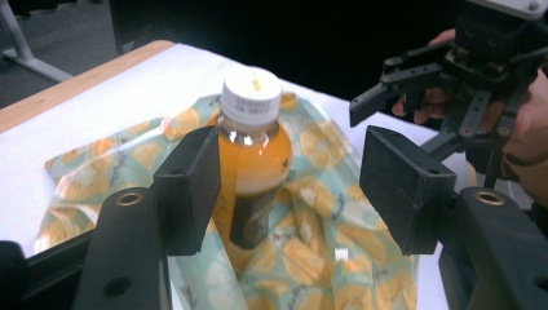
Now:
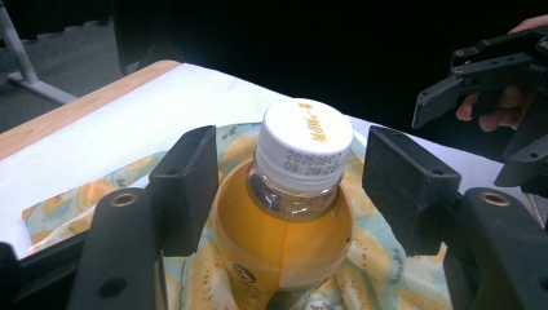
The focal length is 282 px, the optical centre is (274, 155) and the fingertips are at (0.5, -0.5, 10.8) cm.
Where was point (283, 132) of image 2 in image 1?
[235, 86]
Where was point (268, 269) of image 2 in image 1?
[229, 178]
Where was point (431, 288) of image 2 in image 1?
[361, 224]
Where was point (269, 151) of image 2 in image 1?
[228, 99]
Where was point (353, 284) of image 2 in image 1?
[308, 221]
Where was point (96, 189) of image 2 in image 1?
[104, 145]
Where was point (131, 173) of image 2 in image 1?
[133, 134]
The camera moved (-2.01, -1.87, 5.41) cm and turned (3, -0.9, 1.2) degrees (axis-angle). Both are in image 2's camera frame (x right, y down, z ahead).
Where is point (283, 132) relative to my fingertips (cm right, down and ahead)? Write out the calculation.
In image 1: (235, 86)
Lens distortion: small
With the camera's turn undone = (235, 86) rotated by (-3, 0.9, -1.2) degrees = (239, 102)
Shift in x = 239 - 283 = -44 px
Pixels from centre = 239 - 274 = -35 px
Depth = (focal length * move right - pixels from centre * move ahead) / shift = (282 * (-2.01) - (-35) * 5.41) / (-44) = (-566.82 - (-189.35)) / (-44) = -377.47 / (-44) = 8.6 cm
Right of the camera = (x - centre x) * depth / focal length = (283 - 274) * 8.6 / 282 = 0.3 cm
Down from the camera = (y - centre y) * depth / focal length = (132 - 155) * 8.6 / 282 = -0.7 cm
Offset = (right, down, depth) - fingertips = (0.3, -0.7, 8.6) - (0.5, -0.5, 10.8) = (-0.2, -0.2, -2.2) cm
Between the fingers? yes
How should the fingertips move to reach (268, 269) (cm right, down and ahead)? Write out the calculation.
In image 1: (229, 178)
Lens distortion: small
With the camera's turn undone = (229, 178) rotated by (-3, 0.9, -1.2) degrees = (234, 194)
Shift in y = 194 - 269 = -75 px
Pixels from centre = 194 - 155 = 39 px
Depth = (focal length * move down - pixels from centre * move ahead) / shift = (282 * (-1.87) - 39 * 5.41) / (-75) = (-527.34 - 210.99) / (-75) = -738.33 / (-75) = 9.8 cm
Right of the camera = (x - centre x) * depth / focal length = (268 - 274) * 9.8 / 282 = -0.2 cm
Down from the camera = (y - centre y) * depth / focal length = (269 - 155) * 9.8 / 282 = 4.0 cm
Offset = (right, down, depth) - fingertips = (-0.2, 4.0, 9.8) - (0.5, -0.5, 10.8) = (-0.7, 4.5, -1.0) cm
Between the fingers? no
